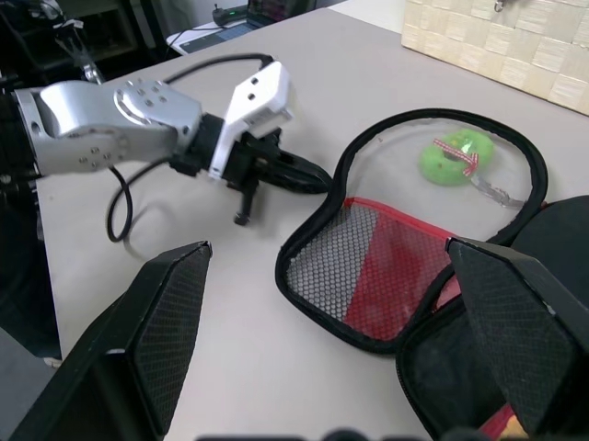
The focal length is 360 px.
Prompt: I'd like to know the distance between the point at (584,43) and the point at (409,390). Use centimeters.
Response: Somewhere around 37.5 centimeters.

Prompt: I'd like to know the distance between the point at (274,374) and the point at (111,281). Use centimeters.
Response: Somewhere around 16.4 centimeters.

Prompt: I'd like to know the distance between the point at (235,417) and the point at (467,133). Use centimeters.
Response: Somewhere around 33.3 centimeters.

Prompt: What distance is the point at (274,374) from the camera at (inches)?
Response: Around 9.3 inches.

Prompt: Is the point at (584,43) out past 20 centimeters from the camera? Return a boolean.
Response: true

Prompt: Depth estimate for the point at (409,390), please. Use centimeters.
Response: Approximately 21.5 centimeters.

